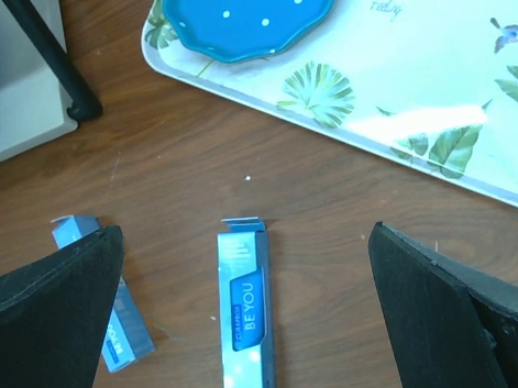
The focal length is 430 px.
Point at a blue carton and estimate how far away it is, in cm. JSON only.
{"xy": [243, 246], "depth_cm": 38.1}
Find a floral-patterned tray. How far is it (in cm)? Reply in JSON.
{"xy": [445, 65], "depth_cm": 36.3}
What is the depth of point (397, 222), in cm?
36.9
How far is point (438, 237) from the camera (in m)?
0.356
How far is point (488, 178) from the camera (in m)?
0.343
